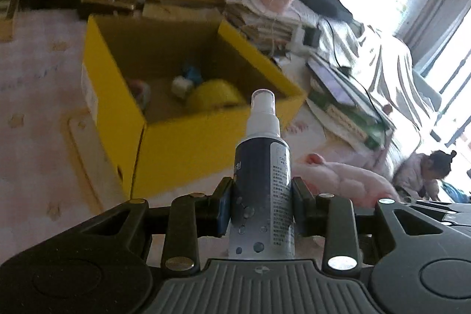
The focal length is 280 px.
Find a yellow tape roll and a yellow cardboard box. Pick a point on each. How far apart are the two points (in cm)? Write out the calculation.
Yellow tape roll: pixel (214, 94), depth ~ 35.3 cm
Yellow cardboard box: pixel (162, 148), depth ~ 23.5 cm
Gap in the image plane ~ 6.3 cm
Depth gap = 35.3 - 23.5 = 11.8 cm
Straight-line distance = sqrt(gap in the image plane**2 + depth gap**2) = sqrt(6.3**2 + 11.8**2) = 13.4 cm
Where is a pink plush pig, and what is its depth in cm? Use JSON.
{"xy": [358, 184], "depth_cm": 20.6}
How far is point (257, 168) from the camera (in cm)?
13.3
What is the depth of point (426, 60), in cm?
322.2
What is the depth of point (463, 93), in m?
3.074
